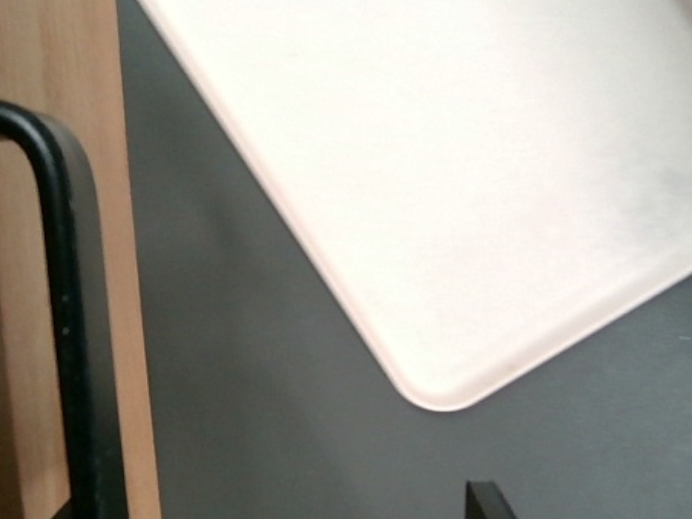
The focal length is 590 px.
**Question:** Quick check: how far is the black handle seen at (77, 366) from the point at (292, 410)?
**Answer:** 0.297 m

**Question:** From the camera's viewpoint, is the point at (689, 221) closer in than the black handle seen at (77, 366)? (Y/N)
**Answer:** N

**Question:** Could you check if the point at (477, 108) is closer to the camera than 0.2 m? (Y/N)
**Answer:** N

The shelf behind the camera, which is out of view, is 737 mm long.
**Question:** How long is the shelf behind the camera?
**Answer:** The shelf is 737 mm long.

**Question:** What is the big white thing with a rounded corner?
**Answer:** It is a flat white panel with a raised rim, possibly a tray or lid.

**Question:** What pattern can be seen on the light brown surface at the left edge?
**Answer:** Faint wood grain

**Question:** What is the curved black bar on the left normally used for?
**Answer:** Gripping and pulling

